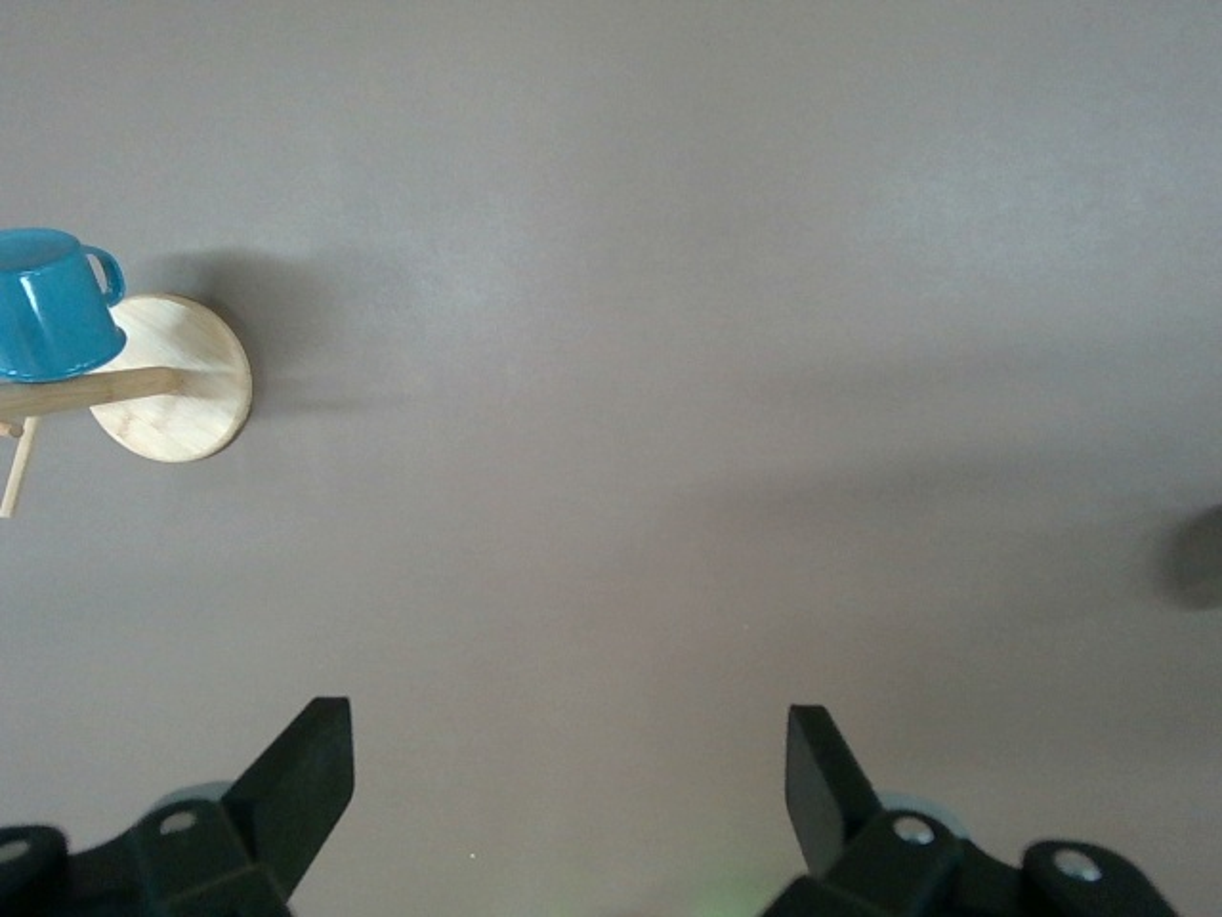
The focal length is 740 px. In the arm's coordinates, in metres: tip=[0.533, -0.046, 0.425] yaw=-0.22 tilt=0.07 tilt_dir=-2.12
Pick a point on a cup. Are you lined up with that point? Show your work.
Cup: pixel (62, 333)
Spot straight below the gripper: (616, 461)
Offset right in the image ≈ -0.327 m
Offset up in the image ≈ 0.105 m
Image right, in the arm's axes = (cos(yaw), sin(yaw)) = (cos(-0.22), sin(-0.22)) = (0.976, -0.218)
Image up, in the arm's axes = (-sin(yaw), cos(yaw)) = (0.218, 0.976)
Move = offset right · image right + offset up · image up = -0.327 · (0.976, -0.218) + 0.105 · (0.218, 0.976) = (-0.296, 0.174) m
Target = tip + move = (0.533, -0.046) + (-0.296, 0.174) = (0.237, 0.128) m
Distance to move = √((-0.296)² + 0.174²) = 0.343 m
Lined up (within 0.02 m)? 0.343 ≥ 0.02, so no
